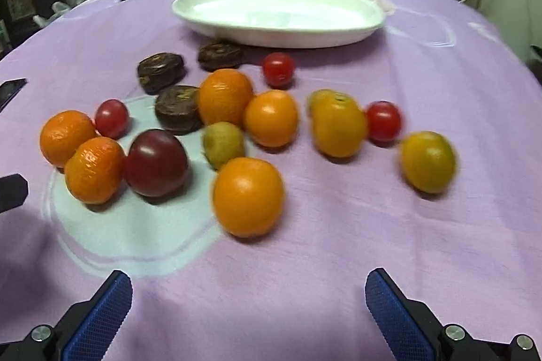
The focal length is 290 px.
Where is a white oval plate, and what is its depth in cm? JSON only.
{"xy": [260, 13], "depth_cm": 32.9}
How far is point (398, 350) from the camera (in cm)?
7.6
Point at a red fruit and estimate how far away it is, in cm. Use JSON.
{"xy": [158, 160], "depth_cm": 15.2}
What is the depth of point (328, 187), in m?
0.170
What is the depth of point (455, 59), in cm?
26.5
